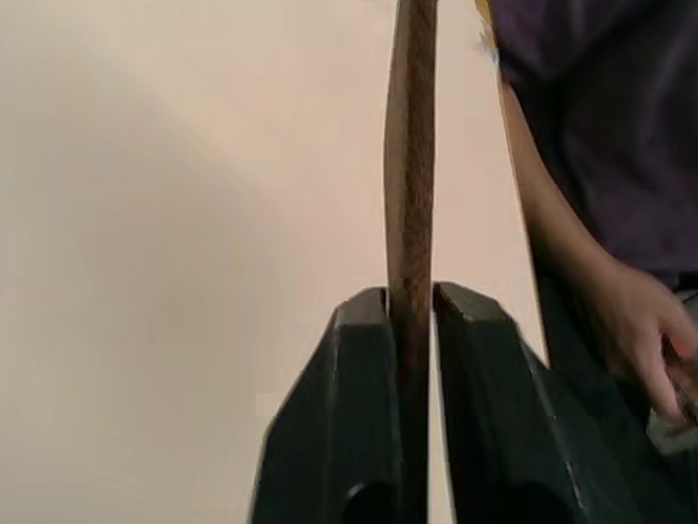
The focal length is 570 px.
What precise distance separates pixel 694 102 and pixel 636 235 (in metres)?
0.15

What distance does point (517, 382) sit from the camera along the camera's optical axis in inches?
2.66

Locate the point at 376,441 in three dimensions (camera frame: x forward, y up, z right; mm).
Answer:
(61, -19, 3)

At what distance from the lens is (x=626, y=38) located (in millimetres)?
488

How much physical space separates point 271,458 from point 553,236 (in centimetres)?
51.0

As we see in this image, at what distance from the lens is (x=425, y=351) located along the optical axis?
0.259 feet

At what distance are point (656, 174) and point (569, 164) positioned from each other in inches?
3.24

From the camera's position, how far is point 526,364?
0.07 meters

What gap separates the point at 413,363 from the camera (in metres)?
0.08

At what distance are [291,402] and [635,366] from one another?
1.654 feet

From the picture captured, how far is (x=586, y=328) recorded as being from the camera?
51.8cm

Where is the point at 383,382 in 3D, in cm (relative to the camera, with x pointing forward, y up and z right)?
(6.7, -1.4, 0.4)

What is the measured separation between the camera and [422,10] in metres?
0.08

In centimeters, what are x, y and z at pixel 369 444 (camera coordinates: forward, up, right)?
(6.1, -1.9, 0.2)

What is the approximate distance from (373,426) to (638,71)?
0.53m

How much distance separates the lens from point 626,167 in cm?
54.3

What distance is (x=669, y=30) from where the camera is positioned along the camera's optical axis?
1.513 feet

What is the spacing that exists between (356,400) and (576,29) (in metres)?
0.53
